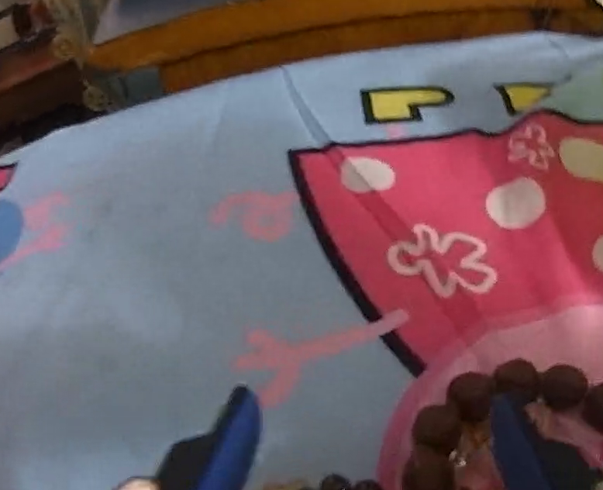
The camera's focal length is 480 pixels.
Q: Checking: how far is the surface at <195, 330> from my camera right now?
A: 0.180 metres
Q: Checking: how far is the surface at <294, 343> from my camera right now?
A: 0.171 metres
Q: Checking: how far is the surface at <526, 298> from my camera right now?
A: 0.168 metres
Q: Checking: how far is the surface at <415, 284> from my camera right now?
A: 0.181 metres
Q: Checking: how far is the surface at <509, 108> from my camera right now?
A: 0.258 metres
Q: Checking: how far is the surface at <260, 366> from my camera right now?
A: 0.166 metres
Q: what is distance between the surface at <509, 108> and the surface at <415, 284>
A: 0.147 metres
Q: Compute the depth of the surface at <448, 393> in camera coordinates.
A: 0.143 metres
